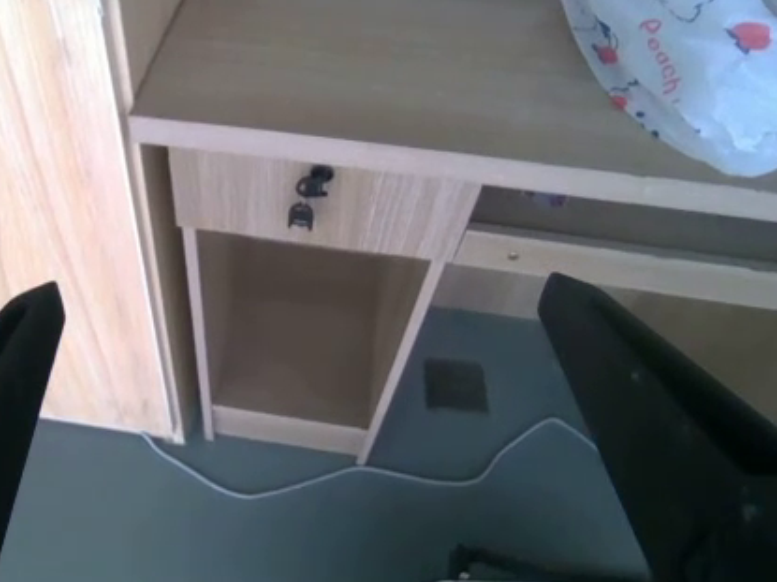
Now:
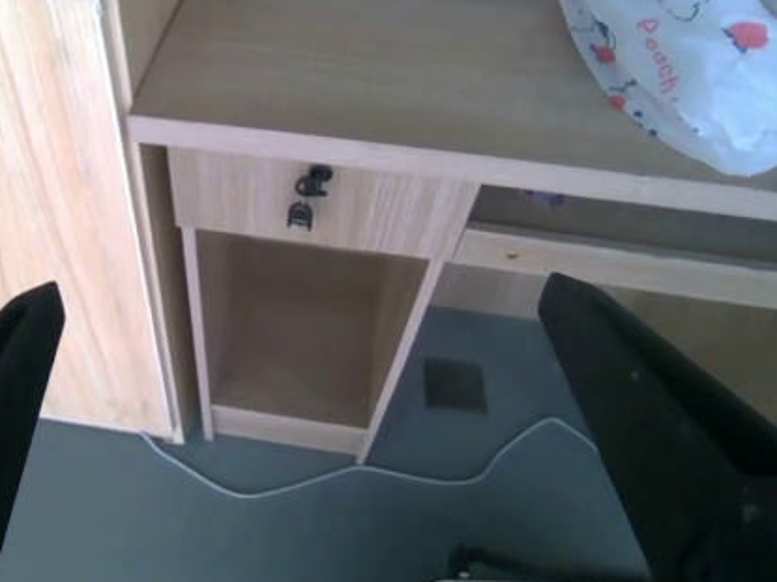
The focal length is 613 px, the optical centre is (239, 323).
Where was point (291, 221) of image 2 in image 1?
[291, 222]
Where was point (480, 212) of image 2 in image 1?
[481, 213]
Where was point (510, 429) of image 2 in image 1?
[510, 430]
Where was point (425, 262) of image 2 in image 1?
[427, 263]
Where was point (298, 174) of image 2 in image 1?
[299, 175]
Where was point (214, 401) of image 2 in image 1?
[215, 401]
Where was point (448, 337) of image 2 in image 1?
[449, 338]
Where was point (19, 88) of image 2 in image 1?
[20, 89]
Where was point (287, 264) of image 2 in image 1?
[288, 264]
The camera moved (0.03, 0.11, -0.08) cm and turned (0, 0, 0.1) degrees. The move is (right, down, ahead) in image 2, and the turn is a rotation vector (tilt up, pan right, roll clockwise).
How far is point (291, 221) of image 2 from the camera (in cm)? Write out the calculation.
Match in image 1: (291, 222)
Lens distortion: small
Corrected for the turn = (291, 222) rotated by (0, 0, -0.1) degrees = (291, 222)
Parallax in y = 222 − 221 = 1 px, too small to triangulate
Depth by eye ≈ 62.7 cm
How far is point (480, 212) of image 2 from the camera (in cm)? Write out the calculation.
Match in image 1: (481, 213)
Lens distortion: small
Corrected for the turn = (481, 213) rotated by (0, 0, -0.1) degrees = (481, 213)
Parallax in x = 481 − 480 = 1 px, too small to triangulate
Depth by eye ≈ 63.6 cm
